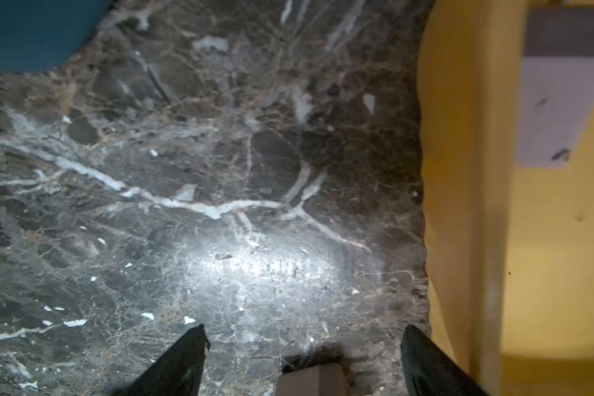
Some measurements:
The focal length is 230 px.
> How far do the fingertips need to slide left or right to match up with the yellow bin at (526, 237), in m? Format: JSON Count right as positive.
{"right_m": 0.117}
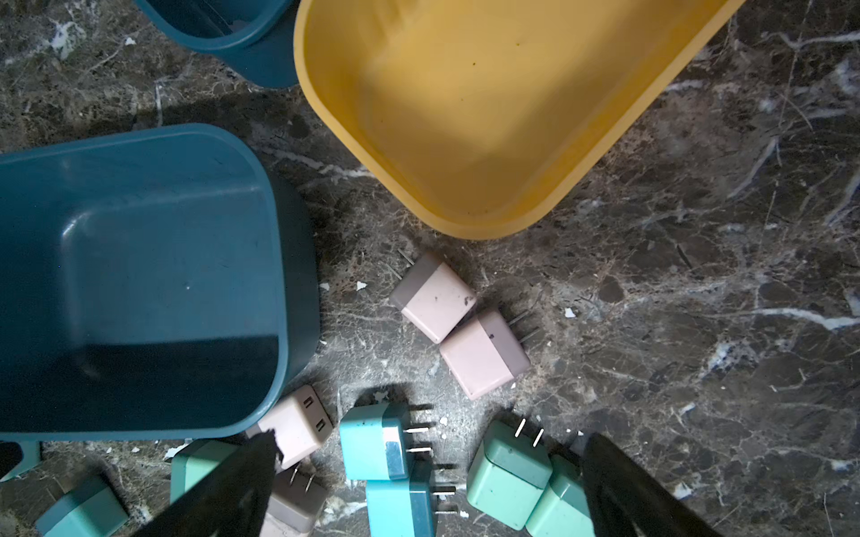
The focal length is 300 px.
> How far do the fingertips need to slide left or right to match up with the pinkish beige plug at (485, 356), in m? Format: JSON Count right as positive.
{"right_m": 0.036}
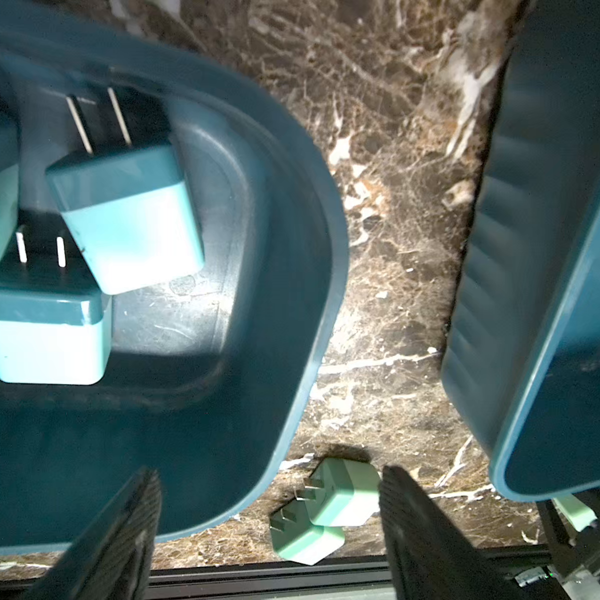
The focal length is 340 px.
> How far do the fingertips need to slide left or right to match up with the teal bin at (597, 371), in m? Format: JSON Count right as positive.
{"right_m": 0.227}
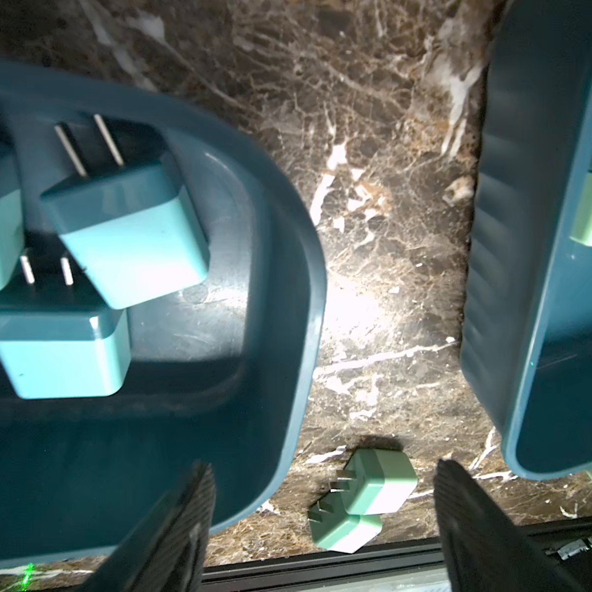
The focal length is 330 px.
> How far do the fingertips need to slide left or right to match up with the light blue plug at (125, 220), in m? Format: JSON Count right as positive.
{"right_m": -0.065}
